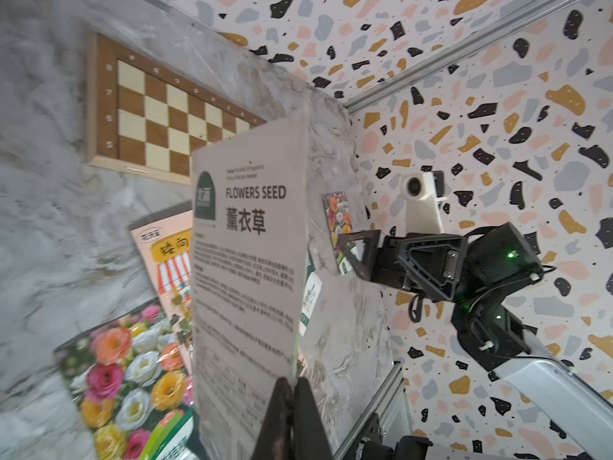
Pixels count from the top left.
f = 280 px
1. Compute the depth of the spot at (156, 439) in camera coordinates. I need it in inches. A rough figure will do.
The spot at (156, 439) sits about 11 in away.
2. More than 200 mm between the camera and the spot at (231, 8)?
yes
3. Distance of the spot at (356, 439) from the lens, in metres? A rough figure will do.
I'd estimate 0.58 m.
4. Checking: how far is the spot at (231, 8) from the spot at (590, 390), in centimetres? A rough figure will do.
It's about 69 cm.
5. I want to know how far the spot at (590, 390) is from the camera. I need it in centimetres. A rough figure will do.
That's 35 cm.
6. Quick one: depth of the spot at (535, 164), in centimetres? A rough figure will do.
That's 66 cm.
